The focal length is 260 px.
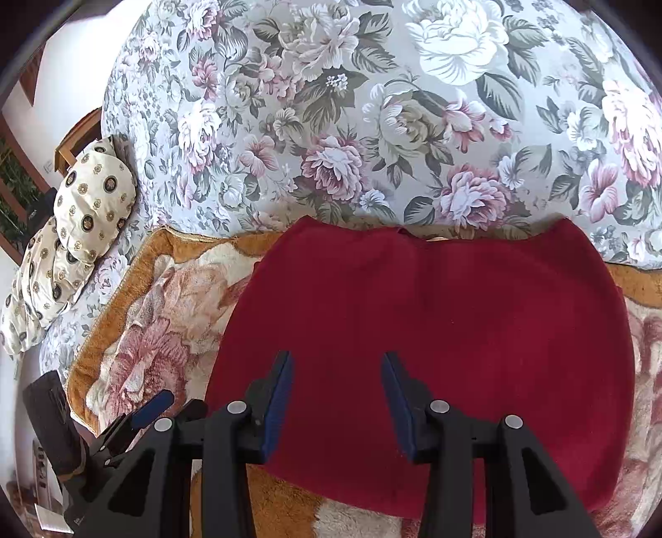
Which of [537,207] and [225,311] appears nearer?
[537,207]

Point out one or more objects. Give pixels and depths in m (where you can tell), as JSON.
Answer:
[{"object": "pale floral bedspread", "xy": [372, 104], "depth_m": 0.200}, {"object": "red garment", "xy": [421, 339], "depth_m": 0.186}, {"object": "cream pillow", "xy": [86, 207]}]

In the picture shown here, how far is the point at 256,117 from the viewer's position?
26.2 centimetres

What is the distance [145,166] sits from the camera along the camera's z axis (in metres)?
0.391

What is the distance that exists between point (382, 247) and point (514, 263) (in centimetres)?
13.1

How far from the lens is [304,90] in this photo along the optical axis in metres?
0.220

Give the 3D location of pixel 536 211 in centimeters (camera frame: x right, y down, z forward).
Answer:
(20.6, -8.3, 18.8)

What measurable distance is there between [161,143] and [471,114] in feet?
1.672

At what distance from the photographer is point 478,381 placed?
0.494ft

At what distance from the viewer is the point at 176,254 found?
0.481 m

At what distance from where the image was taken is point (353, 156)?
24.1cm

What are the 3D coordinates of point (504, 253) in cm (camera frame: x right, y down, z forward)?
(16.6, -3.9, 20.5)

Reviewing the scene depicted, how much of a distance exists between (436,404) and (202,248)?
0.482 metres

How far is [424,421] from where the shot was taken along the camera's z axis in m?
0.072

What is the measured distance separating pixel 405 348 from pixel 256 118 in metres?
0.319

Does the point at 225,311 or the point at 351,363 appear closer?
the point at 351,363

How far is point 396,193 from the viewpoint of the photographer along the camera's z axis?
25.2cm

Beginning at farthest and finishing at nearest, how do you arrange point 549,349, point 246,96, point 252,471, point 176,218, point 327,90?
1. point 176,218
2. point 246,96
3. point 327,90
4. point 252,471
5. point 549,349
